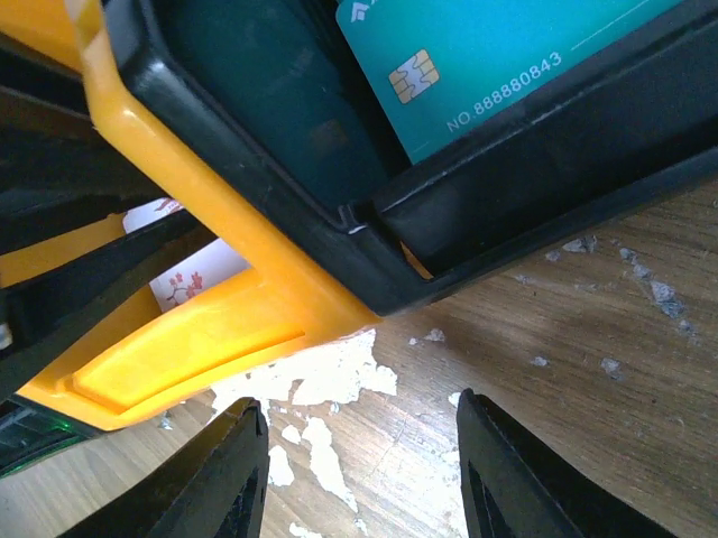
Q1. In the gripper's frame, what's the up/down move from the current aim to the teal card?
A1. Up 7.0cm

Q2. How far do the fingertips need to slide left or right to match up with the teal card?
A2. Right 1.9cm

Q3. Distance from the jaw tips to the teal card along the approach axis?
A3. 4.2cm

